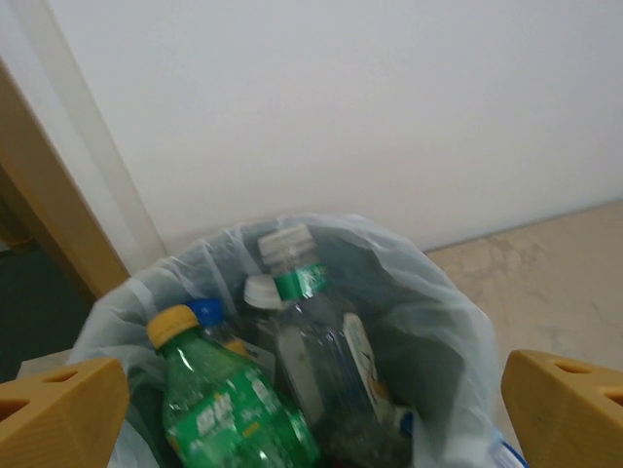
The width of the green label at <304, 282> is 0.022m.
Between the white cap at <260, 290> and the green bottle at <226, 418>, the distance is 0.118m.
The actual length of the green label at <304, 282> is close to 0.037m.
